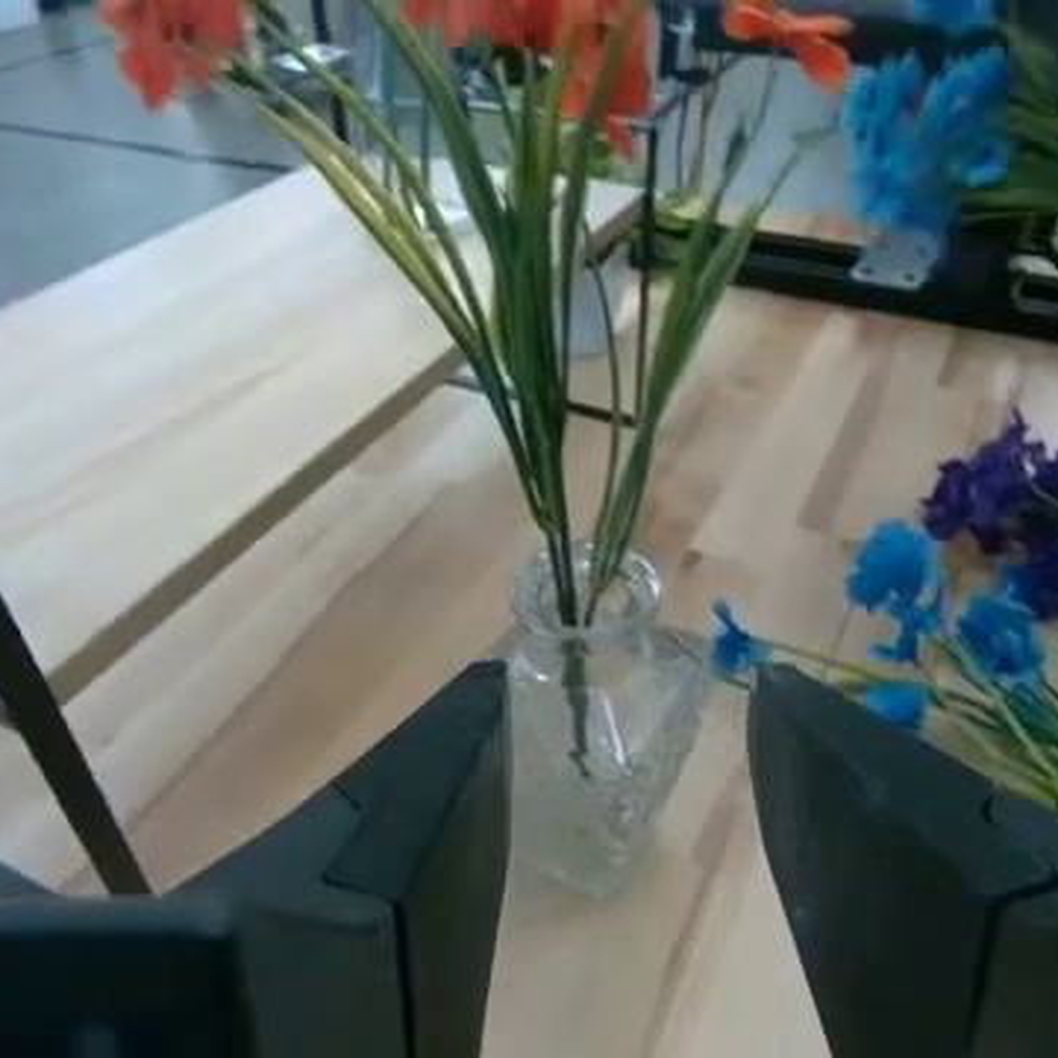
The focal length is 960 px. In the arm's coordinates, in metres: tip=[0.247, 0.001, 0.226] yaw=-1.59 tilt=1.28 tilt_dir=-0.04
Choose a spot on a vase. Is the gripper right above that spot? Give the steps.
Vase: at (598, 721)
Spot straight below the gripper: below the picture
Error right in the picture ≈ 0.013 m
Error up in the picture ≈ 0.115 m
Picture right, in the arm's axes = (cos(yaw), sin(yaw)) = (cos(-1.59), sin(-1.59)) = (-0.019, -1.000)
Picture up, in the arm's axes = (-sin(yaw), cos(yaw)) = (1.000, -0.019)
Move = error right · picture right + error up · picture up = 0.013 · (-0.019, -1.000) + 0.115 · (1.000, -0.019) = (0.115, -0.015) m
Target = tip + move = (0.247, 0.001) + (0.115, -0.015) = (0.362, -0.014) m
Distance to move = √(0.115² + (-0.015)²) = 0.116 m
Lined up (within 0.02 m)? 0.116 ≥ 0.02, so no
